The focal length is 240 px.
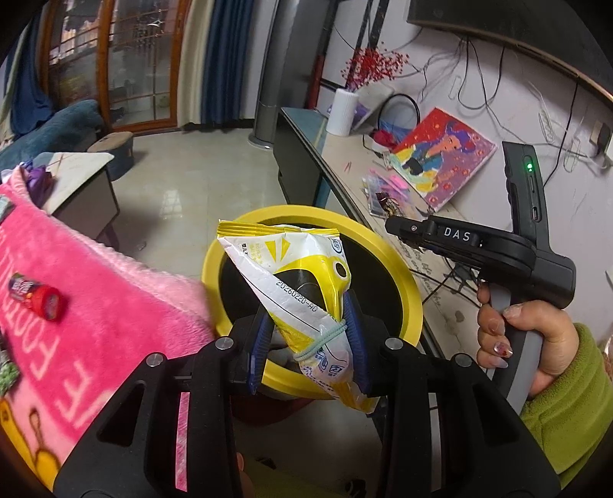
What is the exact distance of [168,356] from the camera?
0.14 meters

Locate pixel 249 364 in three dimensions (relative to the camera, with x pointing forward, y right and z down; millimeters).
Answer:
(68, -18, 39)

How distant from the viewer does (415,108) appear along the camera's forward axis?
0.74 meters

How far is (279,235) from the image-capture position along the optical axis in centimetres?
11.7

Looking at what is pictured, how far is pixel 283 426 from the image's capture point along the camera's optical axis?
0.53m

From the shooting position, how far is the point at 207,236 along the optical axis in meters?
0.97

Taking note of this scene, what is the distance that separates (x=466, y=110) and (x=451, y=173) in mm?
246

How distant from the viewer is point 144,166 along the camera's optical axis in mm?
1263

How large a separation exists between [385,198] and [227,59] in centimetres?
166.3

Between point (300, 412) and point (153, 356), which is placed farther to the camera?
point (300, 412)

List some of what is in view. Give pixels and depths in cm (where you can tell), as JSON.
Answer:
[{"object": "pink fleece blanket", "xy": [96, 307]}, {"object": "green sleeve", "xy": [567, 402]}, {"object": "pale green hair tie", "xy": [326, 339]}, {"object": "tiled floor", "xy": [184, 184], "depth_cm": 118.9}, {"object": "small red-capped tube", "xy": [36, 297]}, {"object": "yellow-rimmed bin", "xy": [406, 276], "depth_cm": 31.0}]

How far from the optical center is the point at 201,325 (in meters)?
0.17

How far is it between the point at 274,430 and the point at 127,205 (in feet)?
4.06

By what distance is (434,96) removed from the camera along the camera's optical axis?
0.65 metres

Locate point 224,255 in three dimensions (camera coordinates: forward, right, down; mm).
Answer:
(262, -95, 14)

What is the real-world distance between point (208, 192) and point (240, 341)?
124.4cm

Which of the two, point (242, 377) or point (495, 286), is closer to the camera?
point (242, 377)

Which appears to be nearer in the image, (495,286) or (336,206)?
(495,286)
